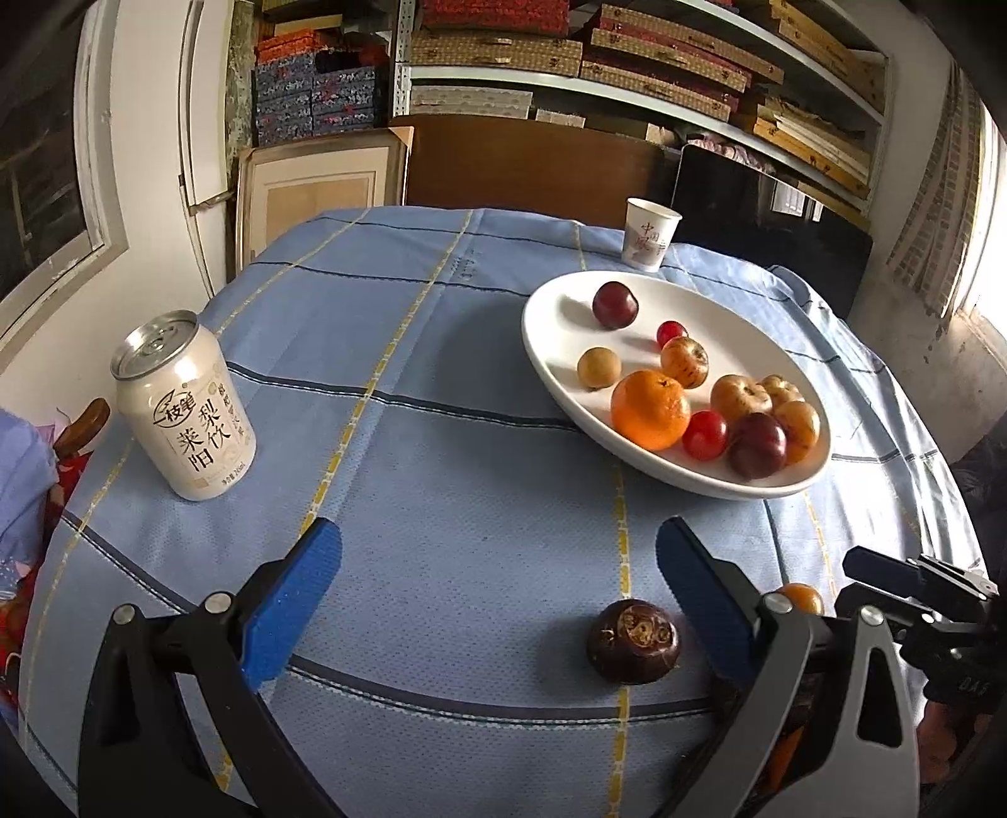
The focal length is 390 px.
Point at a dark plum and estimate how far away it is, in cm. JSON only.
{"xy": [615, 304], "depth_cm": 29.7}
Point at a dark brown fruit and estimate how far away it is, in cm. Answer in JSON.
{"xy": [633, 640], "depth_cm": 12.9}
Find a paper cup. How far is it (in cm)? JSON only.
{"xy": [652, 233], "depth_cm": 41.3}
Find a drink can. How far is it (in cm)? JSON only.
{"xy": [184, 406], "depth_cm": 13.2}
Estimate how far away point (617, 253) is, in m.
0.486
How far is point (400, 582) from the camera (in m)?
0.160
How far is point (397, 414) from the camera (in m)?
0.232
